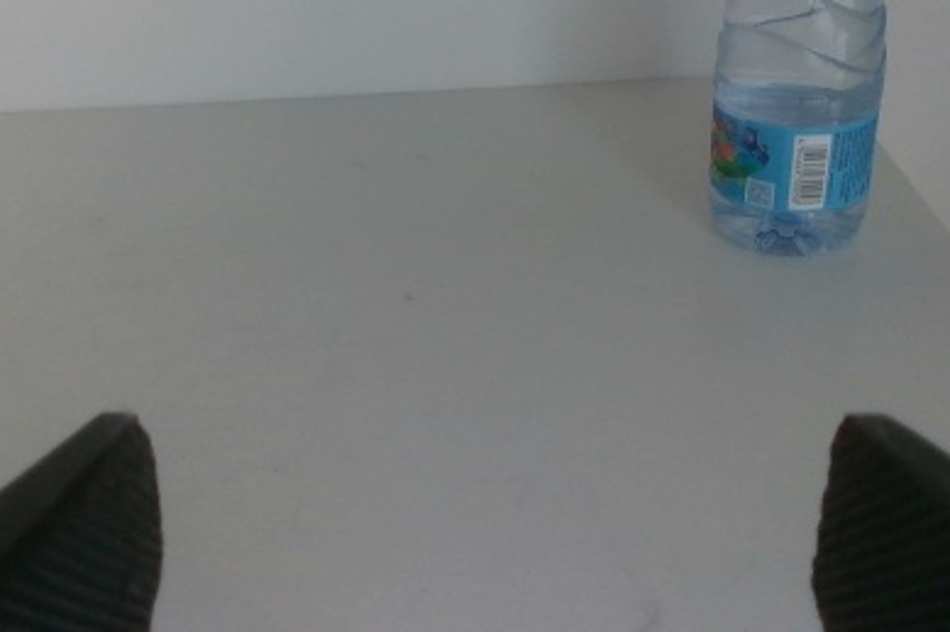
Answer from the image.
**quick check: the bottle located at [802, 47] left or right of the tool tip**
right

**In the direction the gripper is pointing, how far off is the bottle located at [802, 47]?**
31.6 centimeters

